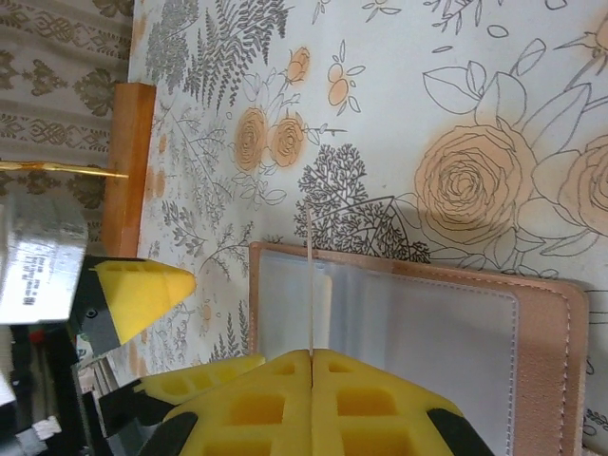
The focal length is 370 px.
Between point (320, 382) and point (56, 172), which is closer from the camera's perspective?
point (320, 382)

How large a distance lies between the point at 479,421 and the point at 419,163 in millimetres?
86

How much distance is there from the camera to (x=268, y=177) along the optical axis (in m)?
0.213

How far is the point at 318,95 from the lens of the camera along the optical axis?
180 millimetres

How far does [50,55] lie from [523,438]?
0.648 meters

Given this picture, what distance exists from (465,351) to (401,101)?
0.092 meters

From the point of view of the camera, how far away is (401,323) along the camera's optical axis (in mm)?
138

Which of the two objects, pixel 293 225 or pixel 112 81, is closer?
pixel 293 225

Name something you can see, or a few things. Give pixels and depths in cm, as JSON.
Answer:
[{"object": "card", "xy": [292, 309], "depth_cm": 18.8}]

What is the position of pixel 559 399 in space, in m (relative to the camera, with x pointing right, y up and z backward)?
(0.067, -0.045, -0.097)

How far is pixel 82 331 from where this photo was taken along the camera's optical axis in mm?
225

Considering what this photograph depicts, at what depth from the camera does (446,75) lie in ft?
0.416

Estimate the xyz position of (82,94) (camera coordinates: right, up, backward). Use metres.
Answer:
(-0.328, 0.194, -0.535)

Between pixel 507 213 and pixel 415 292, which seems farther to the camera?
pixel 415 292

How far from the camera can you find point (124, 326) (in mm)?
241

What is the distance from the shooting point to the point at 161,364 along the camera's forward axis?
34.8cm

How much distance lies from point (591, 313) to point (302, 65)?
16.2cm

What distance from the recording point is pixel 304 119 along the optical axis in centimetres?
18.9
